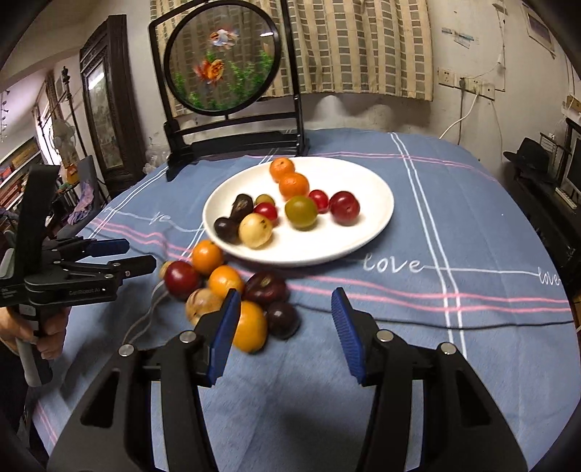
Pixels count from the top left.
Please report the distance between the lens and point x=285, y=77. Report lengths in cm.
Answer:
From the viewpoint of this photo, point x=285, y=77 is 77.1 centimeters away.
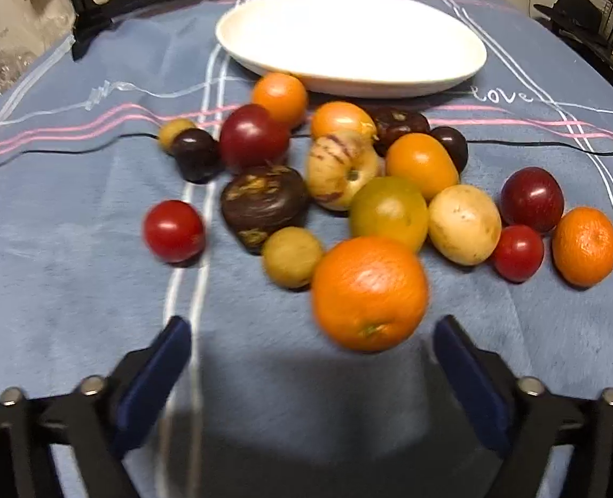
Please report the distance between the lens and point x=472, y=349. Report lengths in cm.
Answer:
From the viewpoint of this photo, point x=472, y=349 is 8.7 centimeters away.
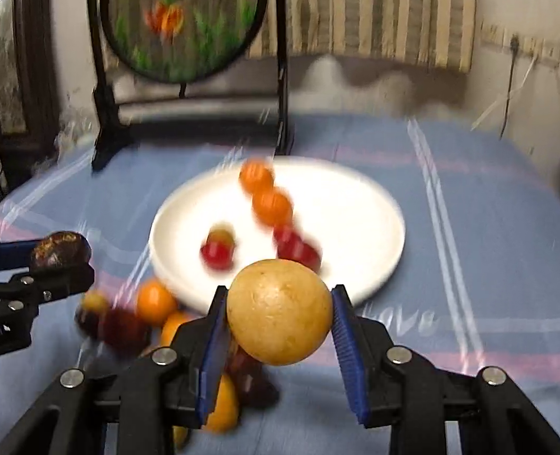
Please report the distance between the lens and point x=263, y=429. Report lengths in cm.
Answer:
From the viewpoint of this photo, point x=263, y=429 is 18.4 centimeters away.
